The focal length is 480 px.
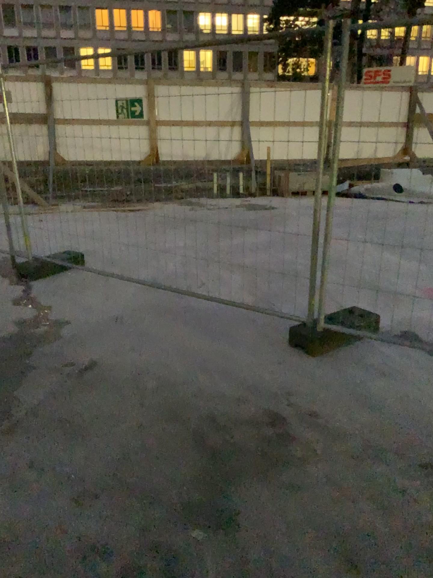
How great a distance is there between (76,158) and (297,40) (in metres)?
2.21

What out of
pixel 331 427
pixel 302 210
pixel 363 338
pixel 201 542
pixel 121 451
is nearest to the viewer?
pixel 201 542

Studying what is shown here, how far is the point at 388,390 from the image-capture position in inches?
107

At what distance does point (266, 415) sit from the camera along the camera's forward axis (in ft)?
8.16

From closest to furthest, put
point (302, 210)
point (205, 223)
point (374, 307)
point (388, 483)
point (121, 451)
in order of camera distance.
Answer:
point (388, 483) < point (121, 451) < point (302, 210) < point (205, 223) < point (374, 307)

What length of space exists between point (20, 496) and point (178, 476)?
2.12 feet

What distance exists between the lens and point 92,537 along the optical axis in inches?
68.9

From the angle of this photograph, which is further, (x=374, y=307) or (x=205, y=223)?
(x=374, y=307)

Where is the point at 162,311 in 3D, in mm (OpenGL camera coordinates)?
(-429, -233, -3848)

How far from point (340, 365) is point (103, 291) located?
7.34ft

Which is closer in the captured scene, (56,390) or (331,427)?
(331,427)

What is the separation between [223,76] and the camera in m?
3.13

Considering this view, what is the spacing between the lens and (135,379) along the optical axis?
2.83 metres

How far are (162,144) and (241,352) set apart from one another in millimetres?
1649

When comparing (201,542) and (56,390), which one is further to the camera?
(56,390)

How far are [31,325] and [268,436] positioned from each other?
2.14 meters

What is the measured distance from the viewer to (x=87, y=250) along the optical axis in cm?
444

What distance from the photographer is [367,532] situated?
5.86 feet

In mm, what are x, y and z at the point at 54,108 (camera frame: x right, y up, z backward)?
(-1395, 1504, -4121)

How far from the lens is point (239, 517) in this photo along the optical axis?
1.85 metres

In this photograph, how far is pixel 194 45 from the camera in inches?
125

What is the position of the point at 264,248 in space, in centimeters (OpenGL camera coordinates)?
(34, 24, -333)

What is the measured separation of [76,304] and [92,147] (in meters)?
1.34
